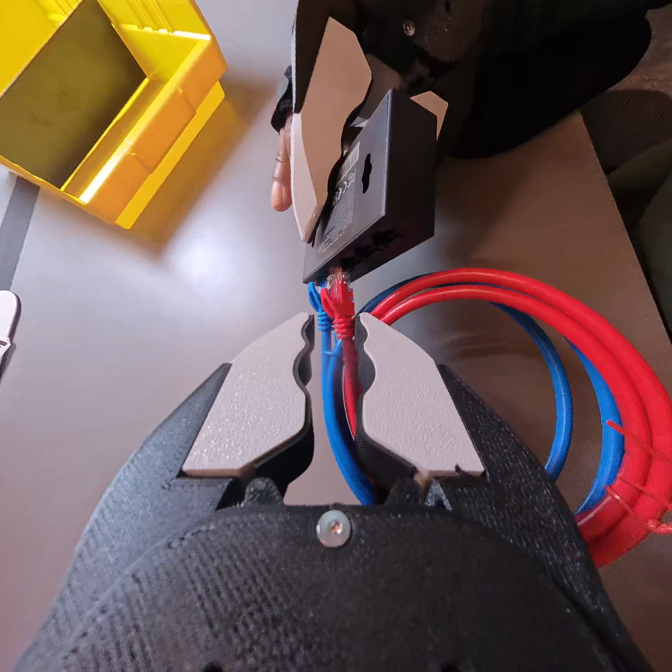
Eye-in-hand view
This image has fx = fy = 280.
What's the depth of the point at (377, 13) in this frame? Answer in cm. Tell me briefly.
About 12.5 cm.
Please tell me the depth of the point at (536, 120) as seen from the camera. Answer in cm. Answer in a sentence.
The depth is 21.5 cm.
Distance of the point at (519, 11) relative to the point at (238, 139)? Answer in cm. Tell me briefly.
roughly 25.5 cm
